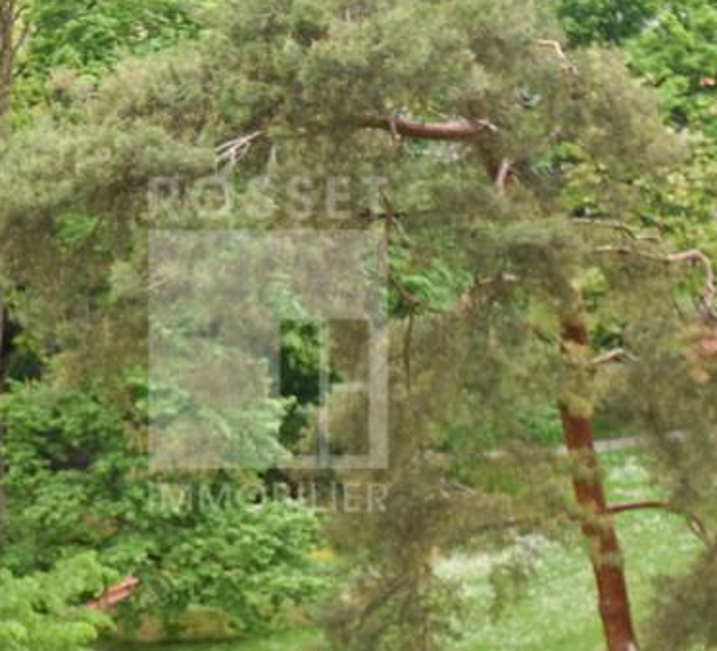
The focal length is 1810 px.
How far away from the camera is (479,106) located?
14.8 meters

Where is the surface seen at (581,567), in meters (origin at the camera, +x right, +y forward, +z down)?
(4.19, 34.36, 4.57)

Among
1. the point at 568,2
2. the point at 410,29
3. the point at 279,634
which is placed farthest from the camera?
the point at 568,2

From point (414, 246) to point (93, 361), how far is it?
2.90 meters

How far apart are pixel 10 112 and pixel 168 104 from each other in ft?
67.6

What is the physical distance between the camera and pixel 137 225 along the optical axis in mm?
14260

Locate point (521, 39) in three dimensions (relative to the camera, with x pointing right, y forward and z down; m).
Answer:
(1.29, 14.44, -2.26)

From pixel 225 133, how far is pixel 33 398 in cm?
1523

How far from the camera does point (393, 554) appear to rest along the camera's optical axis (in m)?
14.9

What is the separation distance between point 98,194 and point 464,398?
3384mm

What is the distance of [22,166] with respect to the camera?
14.2 meters

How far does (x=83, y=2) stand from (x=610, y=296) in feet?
62.1

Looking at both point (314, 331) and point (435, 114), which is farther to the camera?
point (314, 331)

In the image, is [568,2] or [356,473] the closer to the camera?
[356,473]

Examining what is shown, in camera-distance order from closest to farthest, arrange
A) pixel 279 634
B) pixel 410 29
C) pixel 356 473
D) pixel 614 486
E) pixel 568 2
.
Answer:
pixel 410 29
pixel 356 473
pixel 279 634
pixel 614 486
pixel 568 2

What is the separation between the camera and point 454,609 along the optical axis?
1510 cm

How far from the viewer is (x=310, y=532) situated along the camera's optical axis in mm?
29010

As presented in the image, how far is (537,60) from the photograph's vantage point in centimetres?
1465

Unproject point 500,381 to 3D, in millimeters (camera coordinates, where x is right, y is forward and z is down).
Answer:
(1136, 14587, 447)

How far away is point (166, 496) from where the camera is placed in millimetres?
28402

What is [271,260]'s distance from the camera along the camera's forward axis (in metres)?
14.7

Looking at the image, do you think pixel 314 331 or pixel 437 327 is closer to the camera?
pixel 437 327

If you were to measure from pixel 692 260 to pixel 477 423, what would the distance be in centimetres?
254
